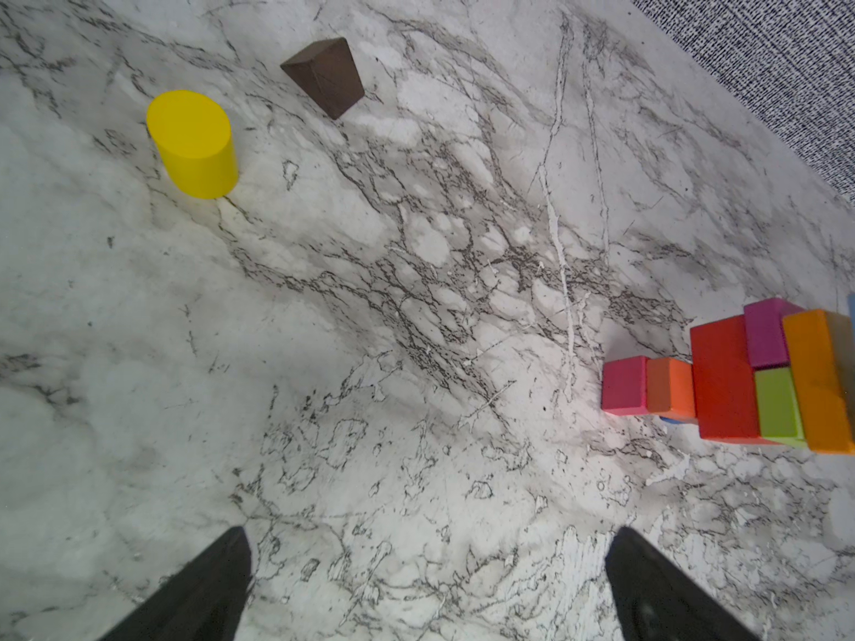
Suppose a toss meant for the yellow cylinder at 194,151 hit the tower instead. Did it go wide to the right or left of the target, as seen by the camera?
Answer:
Right.
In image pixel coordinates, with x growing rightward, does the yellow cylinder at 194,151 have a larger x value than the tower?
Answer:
No.
